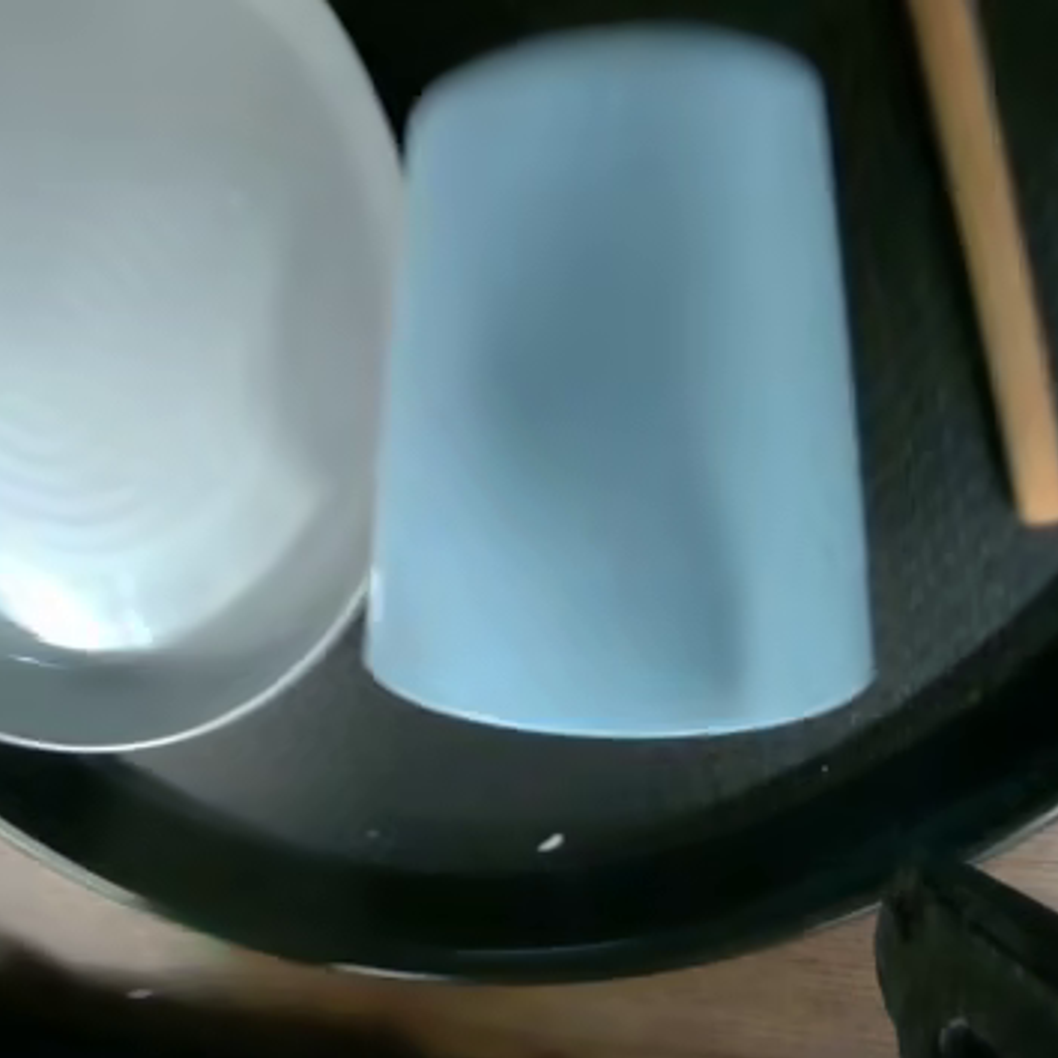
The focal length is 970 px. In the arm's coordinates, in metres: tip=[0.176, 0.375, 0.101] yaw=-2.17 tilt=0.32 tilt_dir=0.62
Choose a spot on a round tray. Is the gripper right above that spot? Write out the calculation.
Round tray: pixel (366, 835)
Going straight down, the gripper lands at: (496, 714)
Error right in the image ≈ -0.045 m
Error up in the image ≈ -0.077 m
Image right, in the arm's axes = (cos(yaw), sin(yaw)) = (cos(-2.17), sin(-2.17)) = (-0.564, -0.826)
Image up, in the arm's axes = (-sin(yaw), cos(yaw)) = (0.826, -0.564)
Move = error right × image right + error up × image up = -0.045 × (-0.564, -0.826) + (-0.077) × (0.826, -0.564) = (-0.038, 0.081) m
Goal = tip + move = (0.176, 0.375) + (-0.038, 0.081) = (0.138, 0.456) m
Distance to move = √((-0.038)² + 0.081²) = 0.089 m
Lined up (within 0.02 m)? 0.089 ≥ 0.02, so no
